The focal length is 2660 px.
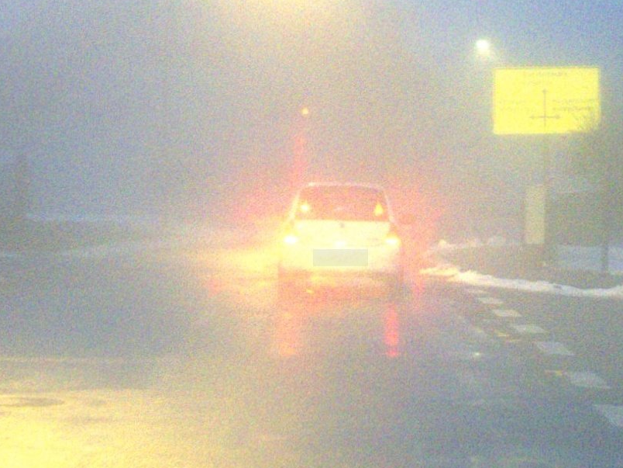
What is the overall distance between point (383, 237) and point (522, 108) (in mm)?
36021

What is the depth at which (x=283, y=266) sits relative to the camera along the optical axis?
107 feet

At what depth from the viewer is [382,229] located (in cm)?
3256

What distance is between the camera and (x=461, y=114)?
224 ft

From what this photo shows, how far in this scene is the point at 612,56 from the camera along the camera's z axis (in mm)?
67460

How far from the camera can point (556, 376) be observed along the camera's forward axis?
6819 cm

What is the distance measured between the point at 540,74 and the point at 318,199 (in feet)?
118

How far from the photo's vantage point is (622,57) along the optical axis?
6745 centimetres

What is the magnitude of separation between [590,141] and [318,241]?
118ft

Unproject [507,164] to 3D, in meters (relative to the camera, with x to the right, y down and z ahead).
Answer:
(5.06, -1.77, 68.19)

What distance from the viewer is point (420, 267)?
32.6 meters

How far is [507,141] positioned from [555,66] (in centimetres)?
229

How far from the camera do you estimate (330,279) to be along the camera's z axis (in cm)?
3268

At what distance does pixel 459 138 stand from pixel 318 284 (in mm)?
36056

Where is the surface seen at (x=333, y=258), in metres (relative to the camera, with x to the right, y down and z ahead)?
(0.27, 0.30, 32.49)

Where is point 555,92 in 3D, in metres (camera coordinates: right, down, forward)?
(6.27, -3.59, 67.96)

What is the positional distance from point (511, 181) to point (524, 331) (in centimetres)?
386

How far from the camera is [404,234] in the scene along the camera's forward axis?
32612 mm
